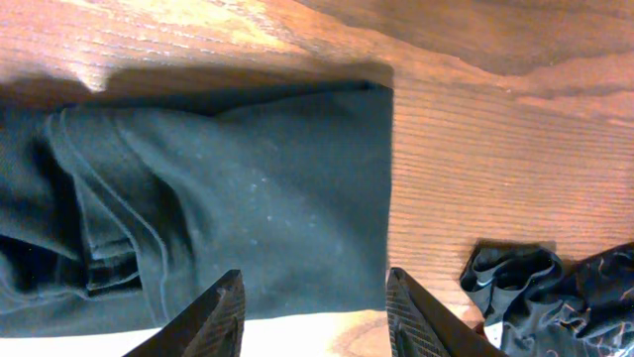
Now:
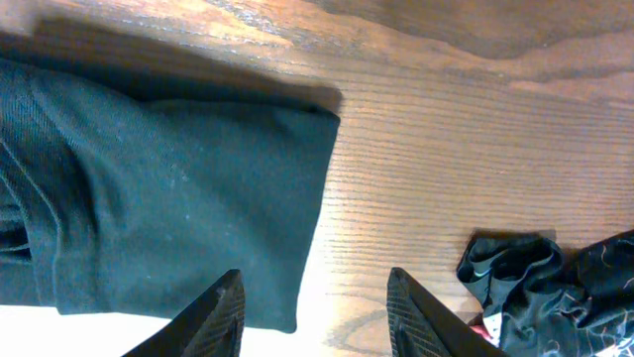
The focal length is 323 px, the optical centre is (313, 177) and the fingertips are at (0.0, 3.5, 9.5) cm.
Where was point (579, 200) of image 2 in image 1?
[578, 213]
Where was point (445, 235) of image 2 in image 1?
[450, 244]
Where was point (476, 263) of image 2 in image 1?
[480, 272]
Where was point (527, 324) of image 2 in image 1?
[527, 334]
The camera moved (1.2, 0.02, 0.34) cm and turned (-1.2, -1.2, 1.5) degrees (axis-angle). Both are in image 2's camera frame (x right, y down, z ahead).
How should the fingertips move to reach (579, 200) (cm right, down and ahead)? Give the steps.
In image 1: (578, 213)
Lens distortion: small, but there's too little parallax to triangulate reliably
Estimated depth ≈ 24.0 cm
Right of the camera ≈ 20.0 cm
Down from the camera ≈ 1.8 cm
Offset = (right, down, depth) - fingertips = (20.0, 1.8, 24.0) - (0.0, 3.5, 9.5) = (20.0, -1.7, 14.5) cm
Is that point where the fingertips would close? no
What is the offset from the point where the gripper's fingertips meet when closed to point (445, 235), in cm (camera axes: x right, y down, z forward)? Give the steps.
In image 1: (450, 244)
Lens distortion: small
With the camera's turn undone = (450, 244) rotated by (1.2, 1.2, -1.5) degrees = (459, 234)
Shift in x = 459 - 445 = 14 px
Pixels from centre = 459 - 313 = 146 px
Depth = (focal length × move right - pixels from centre × move ahead) / shift = (323 × 1.2 - 146 × 0.34) / 14 = (387.6 - 49.64) / 14 = 337.96 / 14 = 24.1 cm
Right of the camera = (x - centre x) × depth / focal length = (445 - 313) × 24.1 / 323 = 9.8 cm
Down from the camera = (y - centre y) × depth / focal length = (235 - 177) × 24.1 / 323 = 4.3 cm
Offset = (right, down, depth) - fingertips = (9.8, 4.3, 24.1) - (0.0, 3.5, 9.5) = (9.8, 0.8, 14.6) cm
Is that point where the fingertips would close? no
